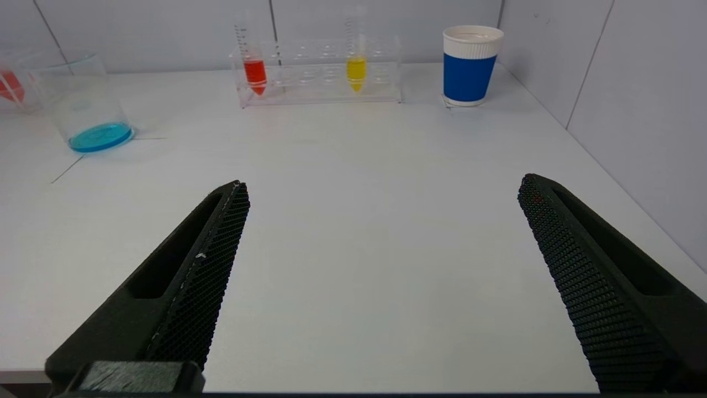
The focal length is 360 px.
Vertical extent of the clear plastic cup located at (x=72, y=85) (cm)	10.4
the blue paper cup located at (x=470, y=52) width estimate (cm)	6.3
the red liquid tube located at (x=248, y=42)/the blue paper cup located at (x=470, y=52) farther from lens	red liquid tube
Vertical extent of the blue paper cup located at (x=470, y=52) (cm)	9.0
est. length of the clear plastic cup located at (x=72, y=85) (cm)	14.1
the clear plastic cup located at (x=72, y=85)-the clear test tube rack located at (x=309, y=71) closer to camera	clear plastic cup
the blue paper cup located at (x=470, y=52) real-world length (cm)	10.8
